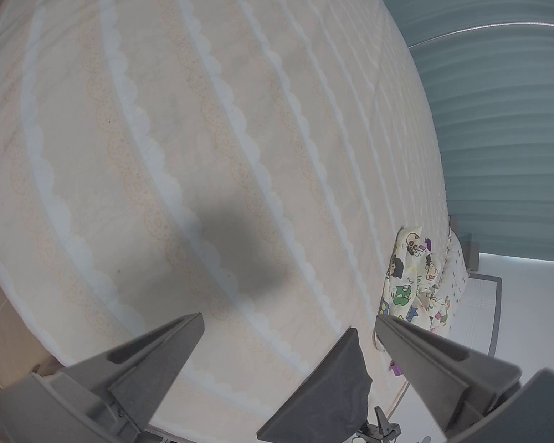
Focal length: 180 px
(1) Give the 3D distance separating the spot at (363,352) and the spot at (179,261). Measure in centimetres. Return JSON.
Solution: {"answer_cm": 38.3}
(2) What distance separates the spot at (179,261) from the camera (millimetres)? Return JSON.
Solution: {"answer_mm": 127}
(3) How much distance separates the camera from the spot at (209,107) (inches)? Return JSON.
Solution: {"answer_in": 5.3}
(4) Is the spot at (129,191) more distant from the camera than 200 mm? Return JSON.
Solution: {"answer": false}
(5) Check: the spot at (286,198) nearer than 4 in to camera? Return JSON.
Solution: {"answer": false}
